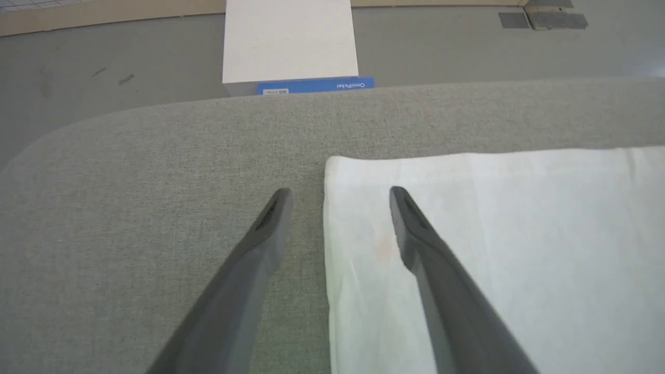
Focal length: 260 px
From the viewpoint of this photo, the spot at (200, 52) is 24.5 inches away.
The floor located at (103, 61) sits 25.2 inches from the camera.
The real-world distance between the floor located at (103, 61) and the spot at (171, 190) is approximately 29.9 inches.
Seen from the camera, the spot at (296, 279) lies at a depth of 6.1 inches.
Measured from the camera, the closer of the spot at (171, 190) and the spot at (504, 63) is the spot at (171, 190).
